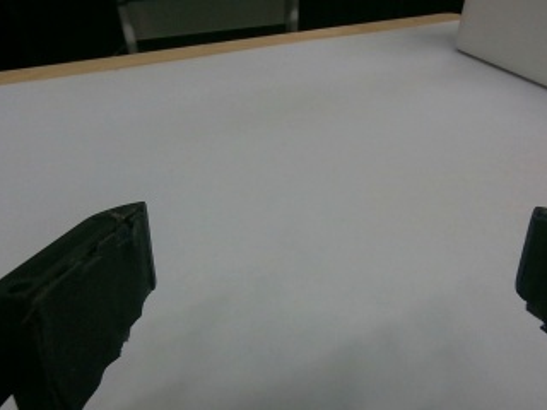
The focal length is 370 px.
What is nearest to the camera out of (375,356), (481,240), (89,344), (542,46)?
(89,344)

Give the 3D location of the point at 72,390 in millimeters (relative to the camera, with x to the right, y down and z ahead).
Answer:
(-34, 32, 65)

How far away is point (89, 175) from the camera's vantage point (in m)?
0.24

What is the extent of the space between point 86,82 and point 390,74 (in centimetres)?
29.7

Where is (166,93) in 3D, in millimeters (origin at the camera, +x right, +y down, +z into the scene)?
(-95, -100, 339)

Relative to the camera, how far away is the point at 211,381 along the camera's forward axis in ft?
0.47

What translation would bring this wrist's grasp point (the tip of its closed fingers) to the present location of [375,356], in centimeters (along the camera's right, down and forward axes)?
(2.4, 5.5, 3.9)

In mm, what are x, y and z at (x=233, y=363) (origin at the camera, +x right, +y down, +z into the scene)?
(-16, 64, 151)

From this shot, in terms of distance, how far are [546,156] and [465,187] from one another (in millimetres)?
88

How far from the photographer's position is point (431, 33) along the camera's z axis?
49.2 centimetres

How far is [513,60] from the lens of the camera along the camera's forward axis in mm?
375

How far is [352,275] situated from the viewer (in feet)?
0.60

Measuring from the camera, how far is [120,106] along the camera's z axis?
1.045 feet

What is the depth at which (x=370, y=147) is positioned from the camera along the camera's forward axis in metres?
0.27

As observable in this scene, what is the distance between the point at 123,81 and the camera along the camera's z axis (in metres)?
0.36

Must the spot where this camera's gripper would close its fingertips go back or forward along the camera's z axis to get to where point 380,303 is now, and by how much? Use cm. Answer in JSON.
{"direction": "forward", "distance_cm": 5.8}

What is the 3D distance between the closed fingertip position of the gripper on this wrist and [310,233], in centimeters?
9.3

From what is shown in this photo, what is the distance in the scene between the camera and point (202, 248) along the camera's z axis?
198 millimetres

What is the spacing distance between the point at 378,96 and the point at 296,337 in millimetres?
256

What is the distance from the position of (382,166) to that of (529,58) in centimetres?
24.8

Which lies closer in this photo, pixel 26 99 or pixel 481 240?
pixel 481 240

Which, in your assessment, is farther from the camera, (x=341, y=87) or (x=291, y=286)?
(x=341, y=87)

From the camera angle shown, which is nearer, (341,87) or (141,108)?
(141,108)

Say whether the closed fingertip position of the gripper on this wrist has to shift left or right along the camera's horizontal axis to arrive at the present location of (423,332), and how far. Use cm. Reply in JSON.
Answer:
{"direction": "right", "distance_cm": 4.8}

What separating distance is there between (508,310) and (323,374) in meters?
0.10

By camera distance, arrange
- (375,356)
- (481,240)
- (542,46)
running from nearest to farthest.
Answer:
(375,356), (481,240), (542,46)

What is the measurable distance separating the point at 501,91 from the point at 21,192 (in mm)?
409
